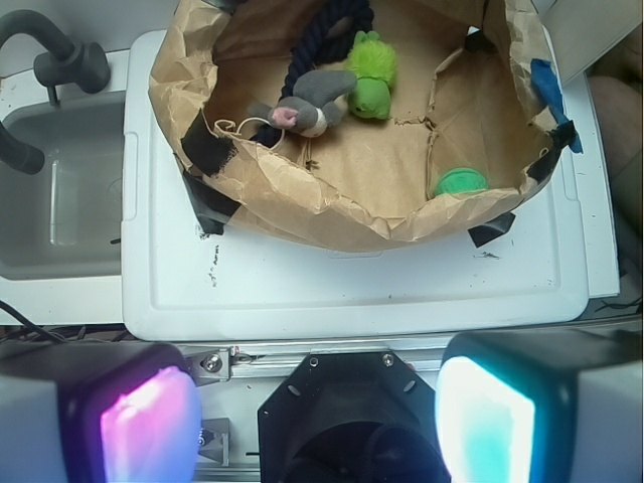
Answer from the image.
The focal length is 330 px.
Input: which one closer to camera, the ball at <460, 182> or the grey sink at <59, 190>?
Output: The ball
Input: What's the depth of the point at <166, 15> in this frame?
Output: Approximately 11.6 in
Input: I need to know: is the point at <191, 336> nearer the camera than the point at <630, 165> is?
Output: Yes
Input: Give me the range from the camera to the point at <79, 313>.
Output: Approximately 12.3 in
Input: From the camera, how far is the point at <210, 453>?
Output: Approximately 11.1 in
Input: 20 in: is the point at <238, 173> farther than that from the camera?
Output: No
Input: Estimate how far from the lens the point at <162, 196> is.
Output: Approximately 11.8 in
